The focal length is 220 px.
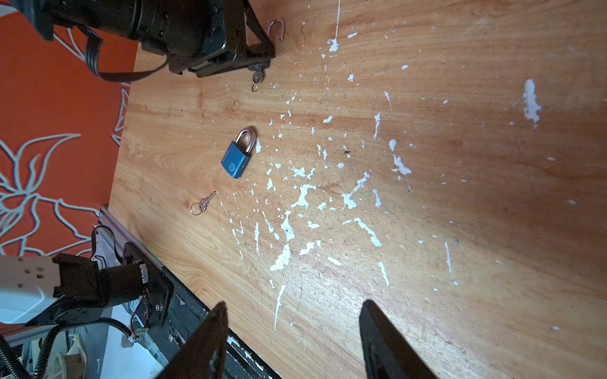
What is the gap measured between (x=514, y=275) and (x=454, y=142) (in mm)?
96

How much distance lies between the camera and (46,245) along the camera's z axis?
0.53 m

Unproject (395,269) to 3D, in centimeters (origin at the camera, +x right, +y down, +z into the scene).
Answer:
(7.9, 6.4, 19.6)

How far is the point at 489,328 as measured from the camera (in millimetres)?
162

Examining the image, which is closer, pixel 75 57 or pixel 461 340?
pixel 461 340

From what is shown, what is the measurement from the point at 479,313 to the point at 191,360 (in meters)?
0.19

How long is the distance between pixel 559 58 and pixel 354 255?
0.20 meters

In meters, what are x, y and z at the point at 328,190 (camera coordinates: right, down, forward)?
(0.025, 0.001, 0.235)

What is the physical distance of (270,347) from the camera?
260 mm

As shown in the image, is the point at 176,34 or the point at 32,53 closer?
the point at 176,34

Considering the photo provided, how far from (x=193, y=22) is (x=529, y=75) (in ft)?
0.87

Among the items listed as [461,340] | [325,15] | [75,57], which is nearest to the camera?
[461,340]

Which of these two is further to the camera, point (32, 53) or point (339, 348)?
point (32, 53)

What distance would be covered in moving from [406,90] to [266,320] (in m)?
0.27

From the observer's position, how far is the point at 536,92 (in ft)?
0.52

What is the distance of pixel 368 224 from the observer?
0.21 m

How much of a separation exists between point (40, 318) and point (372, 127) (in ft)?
1.53

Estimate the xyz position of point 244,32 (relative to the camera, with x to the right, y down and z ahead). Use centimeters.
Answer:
(-5.9, -14.5, 21.6)

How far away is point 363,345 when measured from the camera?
0.307 ft

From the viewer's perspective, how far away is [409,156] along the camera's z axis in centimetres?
19.6

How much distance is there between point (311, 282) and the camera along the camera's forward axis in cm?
23.8

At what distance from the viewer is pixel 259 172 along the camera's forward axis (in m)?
0.29

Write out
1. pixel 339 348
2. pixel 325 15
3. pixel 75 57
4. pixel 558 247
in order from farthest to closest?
pixel 75 57 → pixel 325 15 → pixel 339 348 → pixel 558 247
